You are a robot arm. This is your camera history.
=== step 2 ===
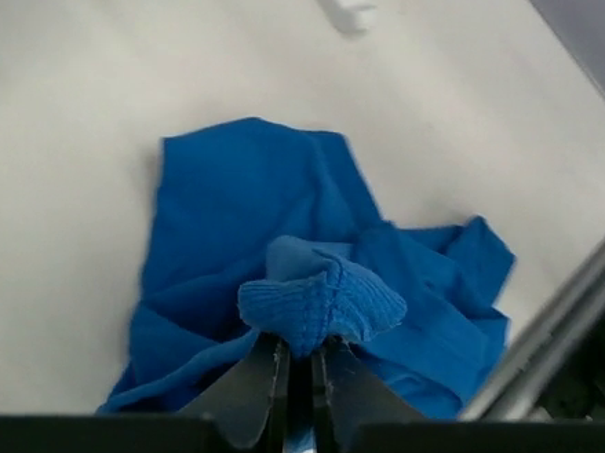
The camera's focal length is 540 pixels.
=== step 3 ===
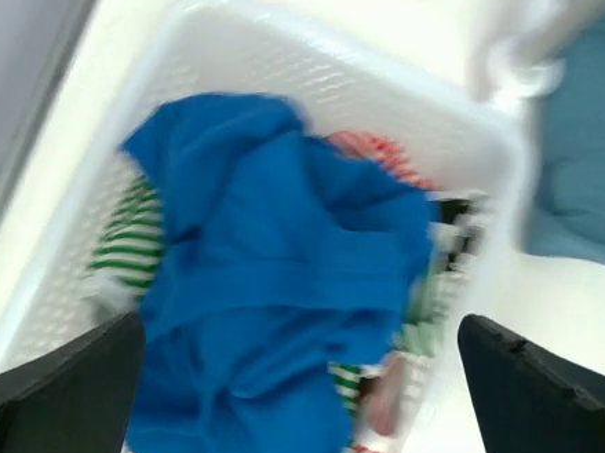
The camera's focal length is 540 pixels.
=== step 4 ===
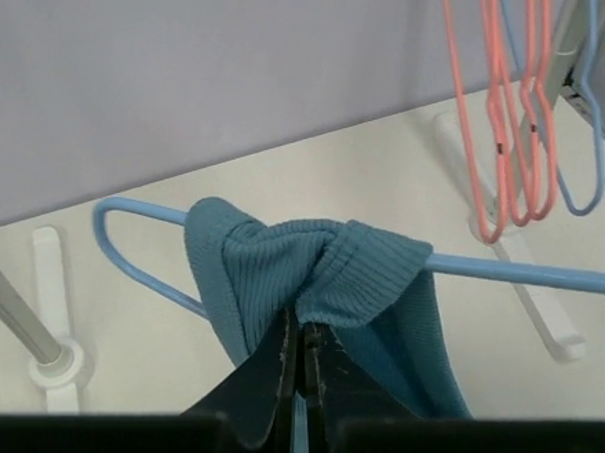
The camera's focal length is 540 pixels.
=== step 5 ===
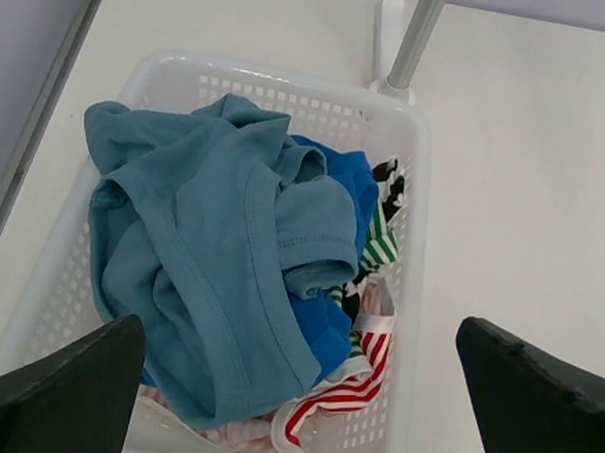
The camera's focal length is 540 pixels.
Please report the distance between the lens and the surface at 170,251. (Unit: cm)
32.7 cm
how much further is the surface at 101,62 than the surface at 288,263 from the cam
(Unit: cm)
28.4 cm
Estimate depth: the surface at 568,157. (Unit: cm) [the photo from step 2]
53.7 cm
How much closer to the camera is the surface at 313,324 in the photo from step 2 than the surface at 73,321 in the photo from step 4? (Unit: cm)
47.7 cm
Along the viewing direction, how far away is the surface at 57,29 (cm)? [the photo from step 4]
53.2 cm
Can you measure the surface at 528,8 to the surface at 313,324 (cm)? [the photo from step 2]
60.0 cm
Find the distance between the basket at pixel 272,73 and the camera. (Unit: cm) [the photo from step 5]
49.0 cm
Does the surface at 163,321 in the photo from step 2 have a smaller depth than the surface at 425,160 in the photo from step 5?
yes
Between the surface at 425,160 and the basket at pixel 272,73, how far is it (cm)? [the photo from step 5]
15.7 cm
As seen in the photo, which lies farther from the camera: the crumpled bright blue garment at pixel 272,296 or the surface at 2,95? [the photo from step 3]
the surface at 2,95
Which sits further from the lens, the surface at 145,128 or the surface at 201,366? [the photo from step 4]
the surface at 145,128
